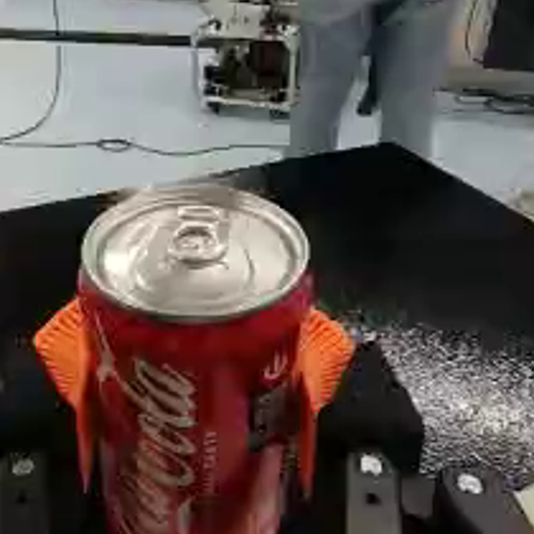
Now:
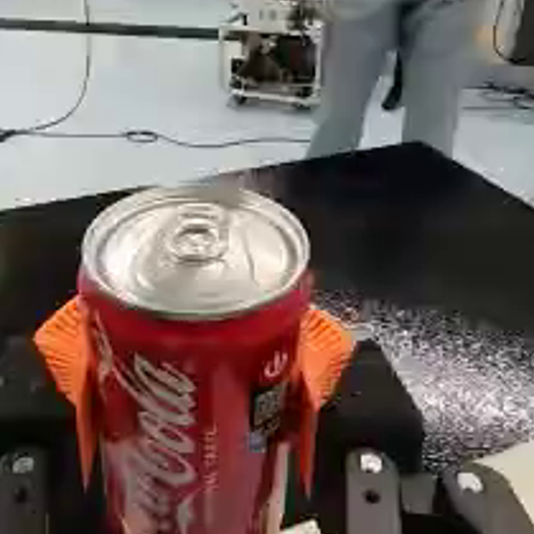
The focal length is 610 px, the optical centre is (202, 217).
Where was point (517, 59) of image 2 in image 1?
[489, 62]
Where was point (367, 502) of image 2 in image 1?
on the gripper
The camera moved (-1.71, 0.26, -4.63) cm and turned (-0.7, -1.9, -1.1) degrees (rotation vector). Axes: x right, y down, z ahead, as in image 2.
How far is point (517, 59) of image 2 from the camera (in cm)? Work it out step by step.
Same point in image 1: (489, 62)
Lens distortion: small
Corrected for the turn = (489, 62) rotated by (0.7, 1.9, 1.1) degrees = (518, 57)
Parallax in y = 57 - 59 = -2 px, too small to triangulate
Depth ≈ 326.8 cm
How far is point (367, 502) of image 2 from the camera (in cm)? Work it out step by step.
Same point in image 1: it moves with the camera, so can't triangulate
Depth ≈ 12.0 cm
